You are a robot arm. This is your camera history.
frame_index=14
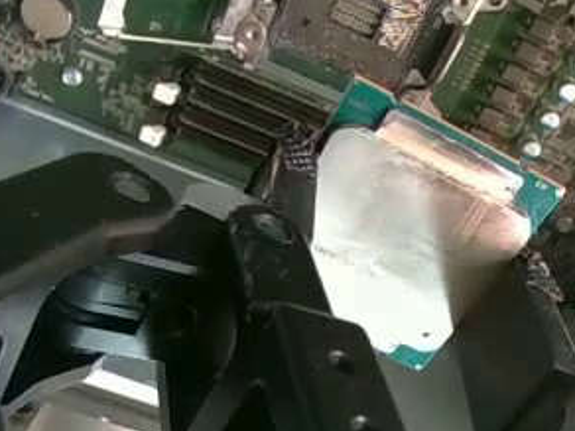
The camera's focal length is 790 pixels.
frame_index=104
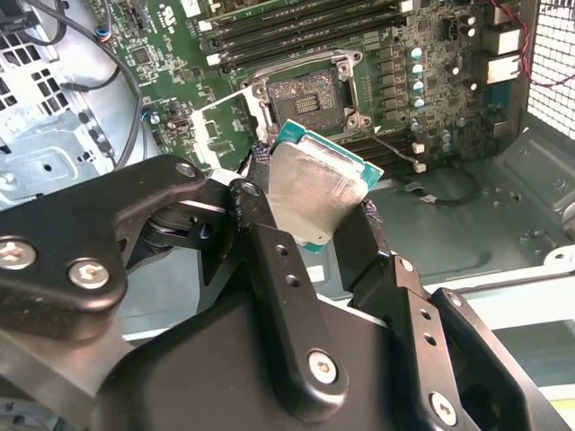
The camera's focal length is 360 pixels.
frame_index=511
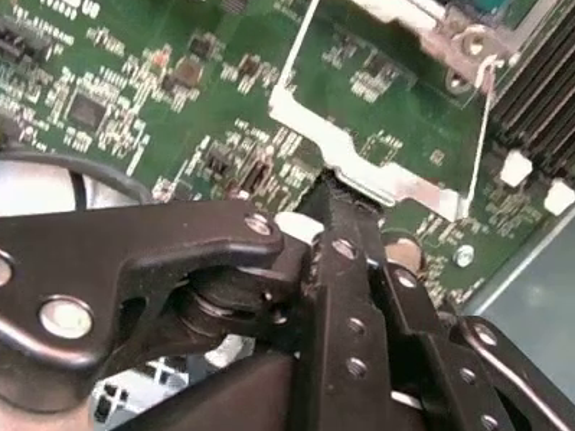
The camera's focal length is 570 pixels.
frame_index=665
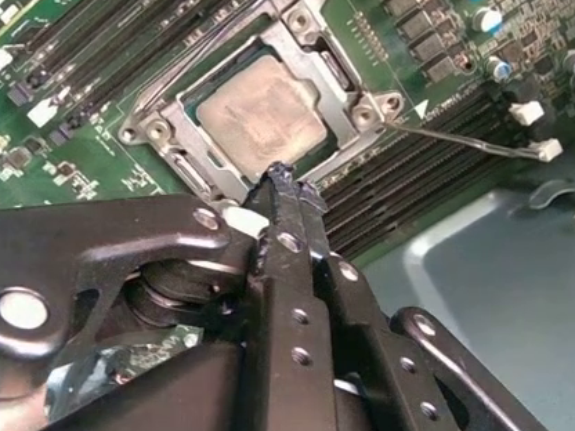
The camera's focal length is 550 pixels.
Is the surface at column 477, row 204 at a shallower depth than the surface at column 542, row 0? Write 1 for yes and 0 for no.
0
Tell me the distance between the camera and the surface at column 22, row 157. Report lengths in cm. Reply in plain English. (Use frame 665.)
22.3 cm.
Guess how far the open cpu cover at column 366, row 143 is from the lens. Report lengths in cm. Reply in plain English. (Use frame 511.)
The camera is 20.1 cm from the open cpu cover at column 366, row 143.
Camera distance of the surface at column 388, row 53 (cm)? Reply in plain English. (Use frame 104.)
Approximately 27.8 cm.
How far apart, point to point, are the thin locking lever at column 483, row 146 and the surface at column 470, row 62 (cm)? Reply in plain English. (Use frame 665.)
3.6 cm
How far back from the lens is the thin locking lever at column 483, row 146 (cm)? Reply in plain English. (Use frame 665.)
The depth is 24.1 cm.
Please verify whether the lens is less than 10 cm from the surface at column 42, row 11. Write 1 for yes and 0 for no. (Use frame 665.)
0
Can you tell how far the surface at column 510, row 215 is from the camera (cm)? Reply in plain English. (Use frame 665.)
It's 24.5 cm away.
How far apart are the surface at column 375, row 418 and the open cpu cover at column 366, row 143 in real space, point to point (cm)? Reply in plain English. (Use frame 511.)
Around 14.0 cm.
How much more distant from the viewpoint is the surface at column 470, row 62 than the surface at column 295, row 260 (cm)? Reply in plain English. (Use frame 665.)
Looks like 10.9 cm.
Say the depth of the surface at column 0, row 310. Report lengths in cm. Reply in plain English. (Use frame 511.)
Close to 6.5 cm.
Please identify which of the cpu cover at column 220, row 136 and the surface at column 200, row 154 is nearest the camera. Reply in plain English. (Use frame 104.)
The surface at column 200, row 154, by the look of it.
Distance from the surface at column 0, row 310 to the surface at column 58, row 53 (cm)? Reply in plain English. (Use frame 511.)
About 14.1 cm.
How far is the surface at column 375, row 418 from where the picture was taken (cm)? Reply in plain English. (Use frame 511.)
It's about 7.2 cm away.
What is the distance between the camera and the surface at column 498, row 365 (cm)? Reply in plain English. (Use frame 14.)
That's 13.1 cm.
